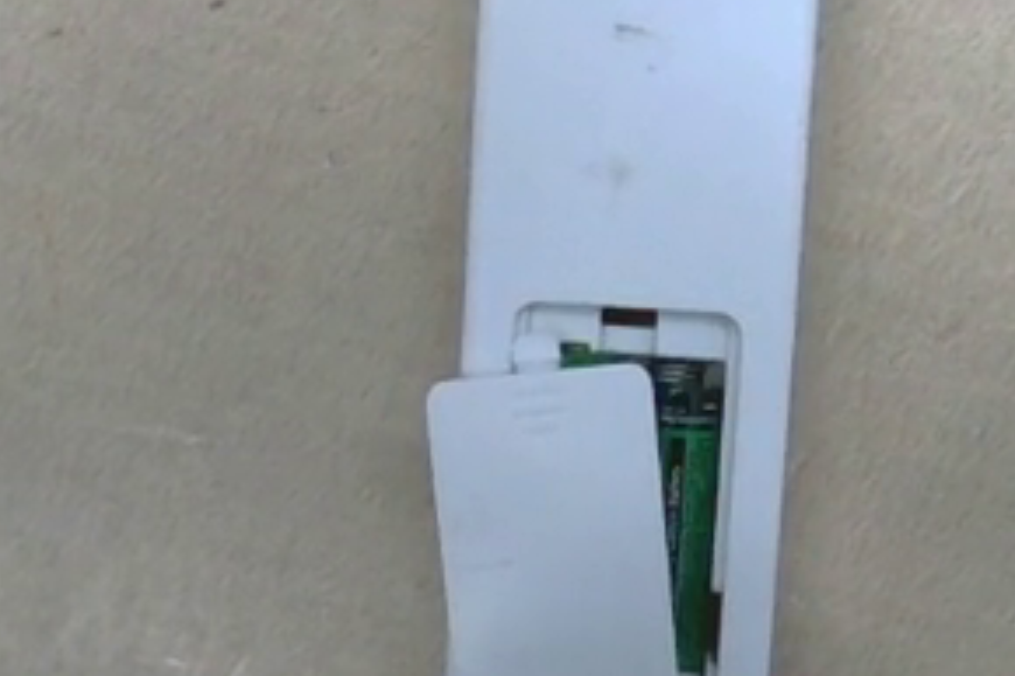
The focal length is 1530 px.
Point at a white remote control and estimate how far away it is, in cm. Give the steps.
Position in the image: (656, 57)
Opposite edges: (466, 266), (797, 290)
Size in the image = sqrt((797 - 466)^2 + (290 - 266)^2) = 332 px
Physical size: about 3.5 cm
Depth = focal length * physical size / size in the image = 1530 * 3.5 / 332 = 16.1 cm
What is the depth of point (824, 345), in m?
0.18
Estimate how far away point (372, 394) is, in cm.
18.4
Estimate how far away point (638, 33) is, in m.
0.16
